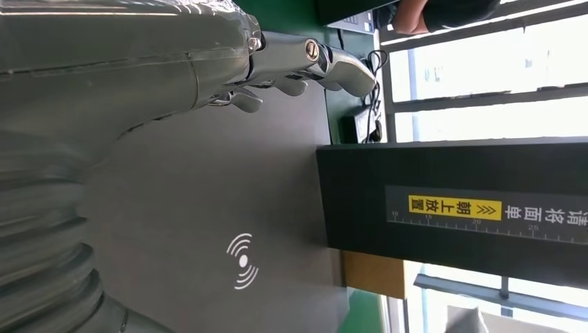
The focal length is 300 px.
Of the pair the spot at (415, 193) and the spot at (521, 193), the one farther out is the spot at (415, 193).
The camera is separated from the spot at (572, 214) by 251 millimetres.
The direct distance between the spot at (444, 171) and the spot at (415, 193) works out to 38 millimetres.
